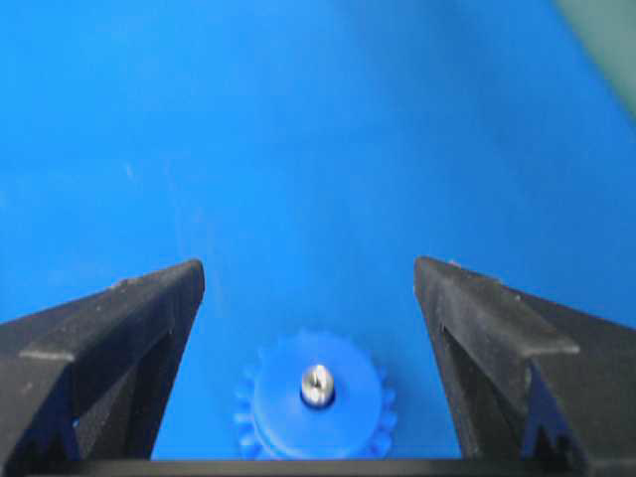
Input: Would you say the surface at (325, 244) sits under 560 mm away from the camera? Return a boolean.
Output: True
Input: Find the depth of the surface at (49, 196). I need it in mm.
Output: 335 mm
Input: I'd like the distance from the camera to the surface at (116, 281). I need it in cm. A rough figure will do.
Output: 31 cm
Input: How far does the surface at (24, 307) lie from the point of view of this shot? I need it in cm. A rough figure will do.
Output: 30 cm
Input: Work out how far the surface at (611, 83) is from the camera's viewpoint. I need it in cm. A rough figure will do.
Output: 40 cm
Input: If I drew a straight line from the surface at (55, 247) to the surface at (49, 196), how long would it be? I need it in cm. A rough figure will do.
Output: 3 cm
